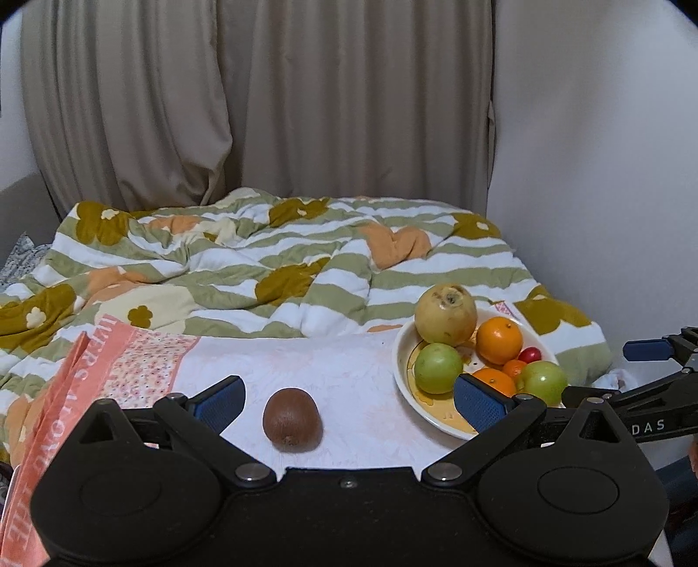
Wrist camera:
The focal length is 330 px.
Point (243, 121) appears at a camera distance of 113.4 centimeters.
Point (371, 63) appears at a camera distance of 103.4 centimeters.
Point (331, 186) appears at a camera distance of 138.6 centimeters.
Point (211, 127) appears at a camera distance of 103.9 centimeters.
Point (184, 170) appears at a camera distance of 116.0 centimeters.
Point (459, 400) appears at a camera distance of 13.9 centimeters.
